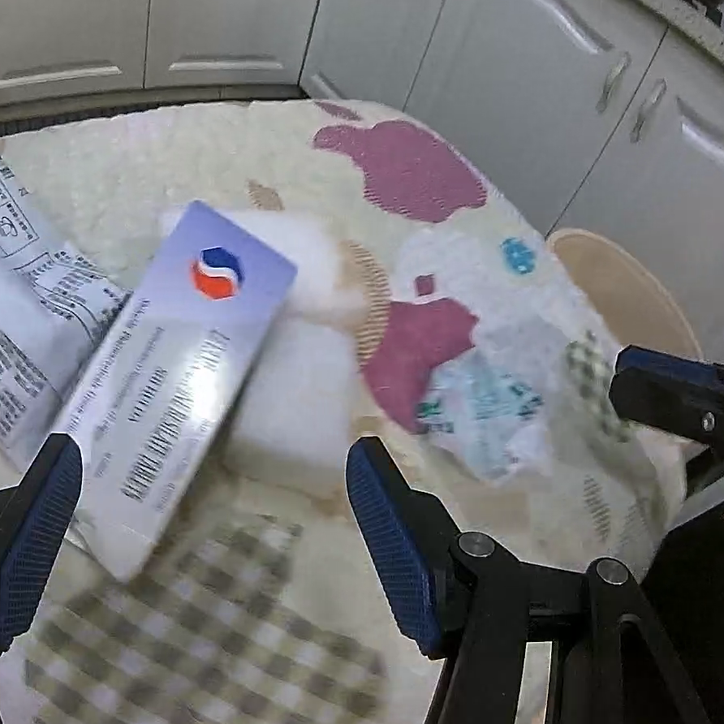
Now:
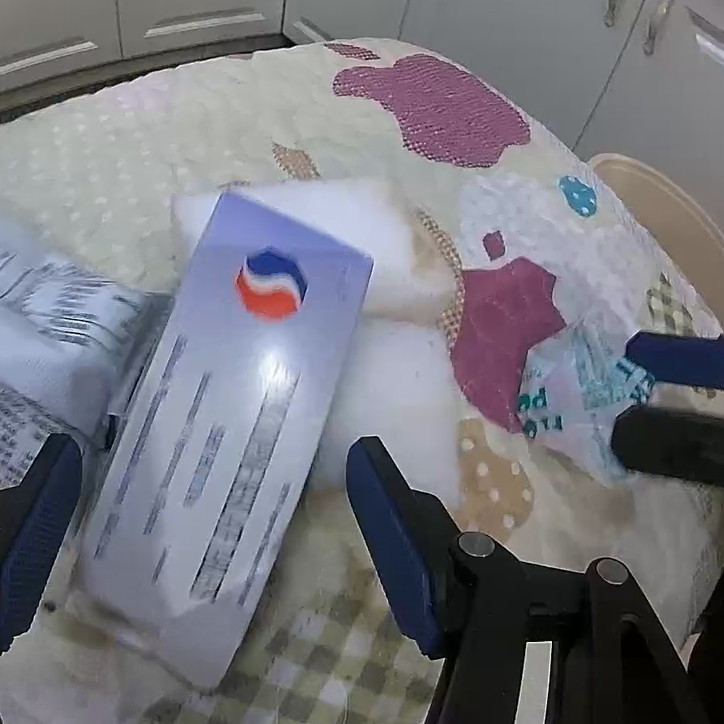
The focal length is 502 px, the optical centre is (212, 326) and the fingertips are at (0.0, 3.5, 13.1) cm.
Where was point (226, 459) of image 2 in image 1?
[163, 392]
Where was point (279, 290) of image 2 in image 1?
[222, 277]
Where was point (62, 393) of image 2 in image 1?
[44, 350]
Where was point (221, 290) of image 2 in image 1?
[179, 271]
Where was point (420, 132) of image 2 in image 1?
[381, 187]
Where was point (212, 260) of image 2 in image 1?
[175, 250]
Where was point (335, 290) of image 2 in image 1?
[263, 285]
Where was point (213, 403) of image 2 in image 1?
[160, 350]
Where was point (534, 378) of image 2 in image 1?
[434, 391]
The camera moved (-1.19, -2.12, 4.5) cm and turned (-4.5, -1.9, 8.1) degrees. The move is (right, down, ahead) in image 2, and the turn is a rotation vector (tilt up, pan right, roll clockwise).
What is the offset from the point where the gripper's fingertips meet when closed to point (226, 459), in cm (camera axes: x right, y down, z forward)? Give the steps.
In image 1: (163, 392)
Lens distortion: small
Without the rotation = (163, 392) rotated by (4.5, 1.9, -8.1) degrees = (187, 357)
Shift in y = 357 - 459 = -102 px
Pixels from centre = 357 - 326 = 31 px
Depth = (focal length * move down - pixels from centre * move ahead) / shift = (502 * (-2.12) - 31 * 4.5) / (-102) = (-1064.24 - 139.5) / (-102) = -1203.74 / (-102) = 11.8 cm
Right of the camera = (x - centre x) * depth / focal length = (226 - 212) * 11.8 / 502 = 0.3 cm
Down from the camera = (y - centre y) * depth / focal length = (459 - 326) * 11.8 / 502 = 3.1 cm
Offset = (right, down, depth) - fingertips = (0.3, 3.1, 11.8) - (0.0, 3.5, 13.1) = (0.3, -0.4, -1.3) cm
Between the fingers? yes
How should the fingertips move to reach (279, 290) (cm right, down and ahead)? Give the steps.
In image 1: (222, 277)
Lens distortion: small
Without the rotation = (222, 277) rotated by (4.5, 1.9, -8.1) degrees = (229, 235)
Shift in y = 235 - 290 = -55 px
Pixels from centre = 235 - 326 = -91 px
Depth = (focal length * move down - pixels from centre * move ahead) / shift = (502 * (-2.12) - (-91) * 4.5) / (-55) = (-1064.24 - (-409.5)) / (-55) = -654.74 / (-55) = 11.9 cm
Right of the camera = (x - centre x) * depth / focal length = (279 - 212) * 11.9 / 502 = 1.6 cm
Down from the camera = (y - centre y) * depth / focal length = (290 - 326) * 11.9 / 502 = -0.9 cm
Offset = (right, down, depth) - fingertips = (1.6, -0.9, 11.9) - (0.0, 3.5, 13.1) = (1.6, -4.4, -1.2) cm
Between the fingers? no
